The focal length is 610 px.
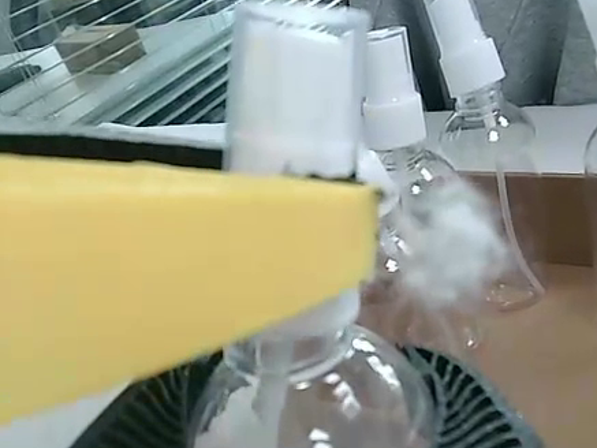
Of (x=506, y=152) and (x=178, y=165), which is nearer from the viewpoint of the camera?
(x=178, y=165)

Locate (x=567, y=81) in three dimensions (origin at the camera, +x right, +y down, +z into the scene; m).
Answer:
(0.192, -0.102, 0.435)

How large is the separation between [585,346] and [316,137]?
8.81 inches

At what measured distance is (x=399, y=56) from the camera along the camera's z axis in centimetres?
21.2

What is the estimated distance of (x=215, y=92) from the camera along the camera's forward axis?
3.338 ft

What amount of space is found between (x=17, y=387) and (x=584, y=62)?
447mm

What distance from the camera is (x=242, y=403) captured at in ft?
0.325

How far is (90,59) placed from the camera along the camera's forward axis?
931 mm

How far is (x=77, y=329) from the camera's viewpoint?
0.052 meters

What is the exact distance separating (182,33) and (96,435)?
103.7 cm

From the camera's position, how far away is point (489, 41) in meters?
0.236

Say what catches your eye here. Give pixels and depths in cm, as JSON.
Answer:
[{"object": "bottle", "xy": [324, 394], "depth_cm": 9.7}]

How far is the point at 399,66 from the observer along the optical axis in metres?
0.213

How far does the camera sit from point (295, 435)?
0.097m

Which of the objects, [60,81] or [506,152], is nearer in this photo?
[506,152]

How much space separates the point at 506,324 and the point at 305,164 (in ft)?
0.762

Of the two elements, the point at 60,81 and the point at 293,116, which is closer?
the point at 293,116

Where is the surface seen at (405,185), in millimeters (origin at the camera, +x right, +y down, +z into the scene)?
(40, -15, 229)
